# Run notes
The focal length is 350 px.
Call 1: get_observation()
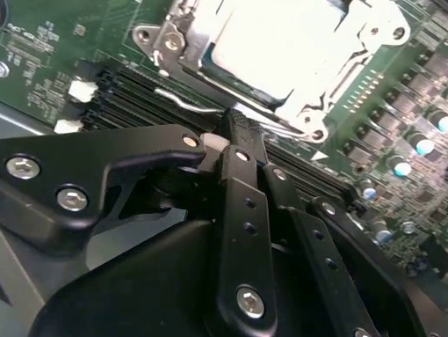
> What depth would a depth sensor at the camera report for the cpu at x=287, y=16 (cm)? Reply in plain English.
The cpu at x=287, y=16 has a depth from the camera of 13.7 centimetres.
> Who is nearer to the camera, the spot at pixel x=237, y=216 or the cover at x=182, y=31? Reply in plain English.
Of the spot at pixel x=237, y=216 and the cover at x=182, y=31, nearest the camera position is the spot at pixel x=237, y=216.
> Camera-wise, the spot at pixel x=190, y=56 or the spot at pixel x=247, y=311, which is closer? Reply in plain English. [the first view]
When the spot at pixel x=190, y=56 and the spot at pixel x=247, y=311 are compared by distance to the camera, the closer is the spot at pixel x=247, y=311.
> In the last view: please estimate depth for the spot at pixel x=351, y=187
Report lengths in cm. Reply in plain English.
Looking through the camera, the spot at pixel x=351, y=187 is about 18.9 centimetres away.
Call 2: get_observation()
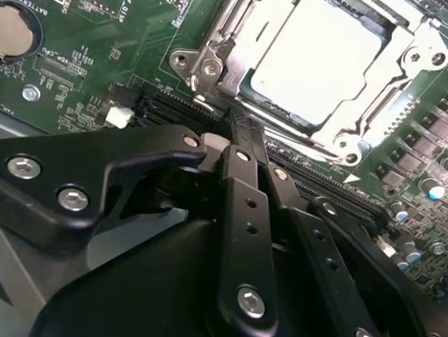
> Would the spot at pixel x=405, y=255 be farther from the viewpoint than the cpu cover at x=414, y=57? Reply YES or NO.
YES
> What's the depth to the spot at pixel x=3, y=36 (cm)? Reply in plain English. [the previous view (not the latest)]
The spot at pixel x=3, y=36 sits 14.8 centimetres from the camera.
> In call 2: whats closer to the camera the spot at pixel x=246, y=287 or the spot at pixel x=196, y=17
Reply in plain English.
The spot at pixel x=246, y=287 and the spot at pixel x=196, y=17 differ in depth, and the closer of them is the spot at pixel x=246, y=287.
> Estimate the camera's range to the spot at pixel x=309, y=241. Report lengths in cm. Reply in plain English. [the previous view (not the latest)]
Looking through the camera, the spot at pixel x=309, y=241 is about 8.9 centimetres away.
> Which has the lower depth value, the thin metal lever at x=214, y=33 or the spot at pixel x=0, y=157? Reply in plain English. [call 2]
Depth-wise, of the thin metal lever at x=214, y=33 and the spot at pixel x=0, y=157, the nearer is the spot at pixel x=0, y=157.
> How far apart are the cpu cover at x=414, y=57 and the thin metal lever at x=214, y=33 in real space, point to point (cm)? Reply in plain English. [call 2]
In the real scene, the cpu cover at x=414, y=57 and the thin metal lever at x=214, y=33 are separated by 8.4 centimetres, point to point.
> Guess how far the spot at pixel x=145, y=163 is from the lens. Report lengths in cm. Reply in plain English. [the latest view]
As far as I can tell, the spot at pixel x=145, y=163 is 9.3 centimetres from the camera.
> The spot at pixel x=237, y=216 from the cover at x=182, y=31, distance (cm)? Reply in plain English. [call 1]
From the spot at pixel x=237, y=216 to the cover at x=182, y=31 it is 9.2 centimetres.
